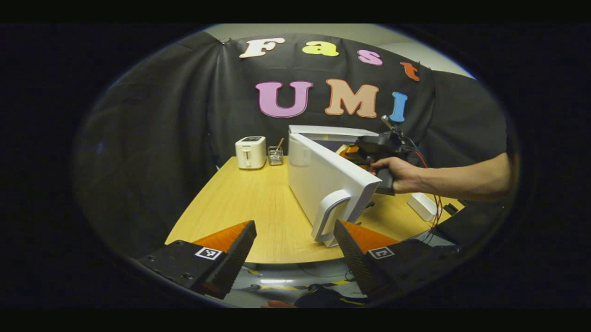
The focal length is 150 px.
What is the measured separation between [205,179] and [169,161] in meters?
0.31

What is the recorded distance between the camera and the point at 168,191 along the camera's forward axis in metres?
0.50

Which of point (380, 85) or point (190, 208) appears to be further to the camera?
point (380, 85)

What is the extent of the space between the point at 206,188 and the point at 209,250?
20.40 inches

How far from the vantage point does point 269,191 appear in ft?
1.66

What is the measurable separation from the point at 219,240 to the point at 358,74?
991 mm

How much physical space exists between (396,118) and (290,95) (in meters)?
0.72

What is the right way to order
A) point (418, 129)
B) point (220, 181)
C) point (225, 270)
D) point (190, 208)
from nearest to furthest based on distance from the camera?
1. point (225, 270)
2. point (190, 208)
3. point (220, 181)
4. point (418, 129)

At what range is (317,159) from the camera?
0.29 metres

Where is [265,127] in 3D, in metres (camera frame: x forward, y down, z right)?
(0.811, -0.253, -0.174)

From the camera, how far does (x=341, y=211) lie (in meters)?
0.21

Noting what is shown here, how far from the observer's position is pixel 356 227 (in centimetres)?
11.3

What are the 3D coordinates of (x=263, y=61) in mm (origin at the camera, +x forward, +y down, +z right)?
(611, -660, -177)

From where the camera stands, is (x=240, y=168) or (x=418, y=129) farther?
(x=418, y=129)

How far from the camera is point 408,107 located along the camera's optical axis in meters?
0.75

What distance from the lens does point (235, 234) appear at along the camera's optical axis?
102 mm

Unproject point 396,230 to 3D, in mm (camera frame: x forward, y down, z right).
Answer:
(305, 203, 283)

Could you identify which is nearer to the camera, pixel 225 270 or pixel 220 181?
pixel 225 270

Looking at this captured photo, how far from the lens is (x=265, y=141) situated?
75.2 cm

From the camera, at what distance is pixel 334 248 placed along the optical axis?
27.4cm

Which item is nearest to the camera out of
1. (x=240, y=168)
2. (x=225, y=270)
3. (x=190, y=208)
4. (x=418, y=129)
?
(x=225, y=270)

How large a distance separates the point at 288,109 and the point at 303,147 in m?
0.52

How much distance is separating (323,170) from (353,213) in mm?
107
